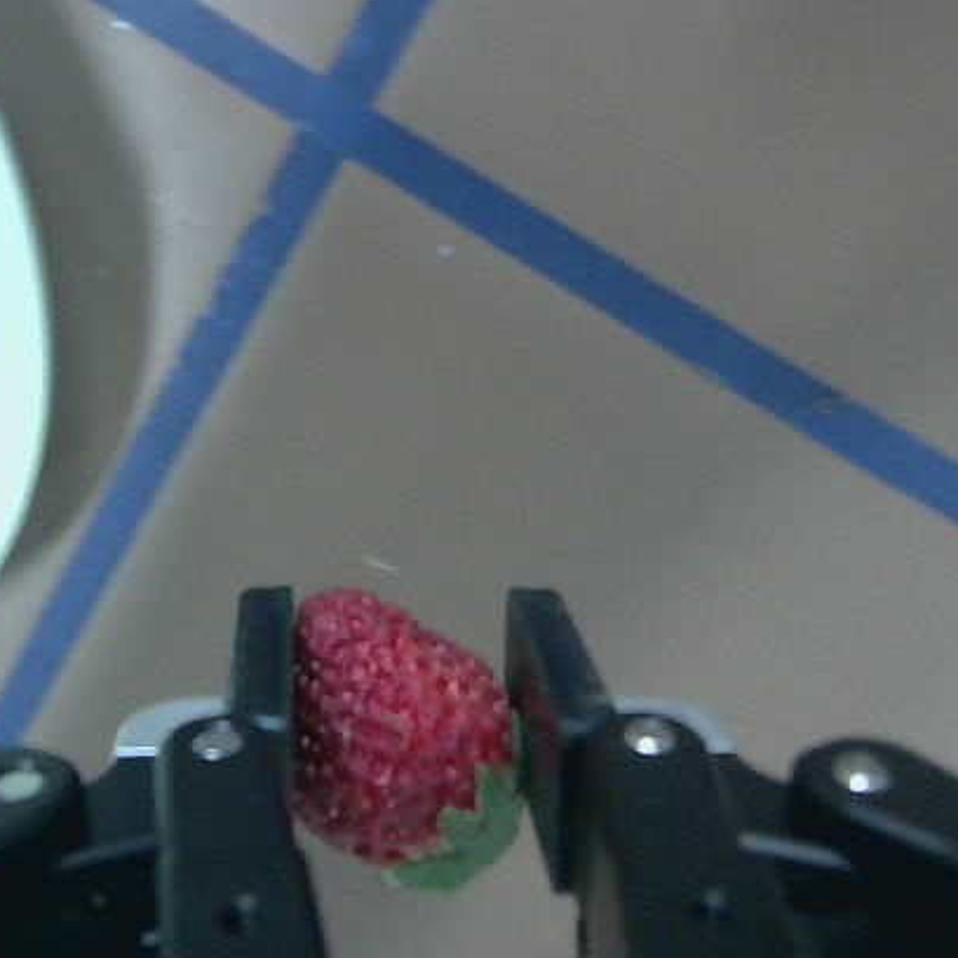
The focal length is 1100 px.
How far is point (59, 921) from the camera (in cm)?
10.2
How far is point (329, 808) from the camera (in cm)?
13.1
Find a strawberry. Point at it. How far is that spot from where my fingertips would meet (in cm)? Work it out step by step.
Where the fingertips would meet: pixel (402, 657), depth ≈ 15.9 cm
Strawberry: pixel (407, 783), depth ≈ 12.8 cm
Forward = object depth - fingertip depth = 12.8 - 15.9 = -3.1 cm
Right of the fingertips ≈ -0.2 cm
Down from the fingertips ≈ 0.7 cm
Distance = sqrt(forward^2 + right^2 + down^2) = sqrt((-3.1)^2 + (-0.2)^2 + 0.7^2) = 3.2 cm
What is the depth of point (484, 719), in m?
0.131
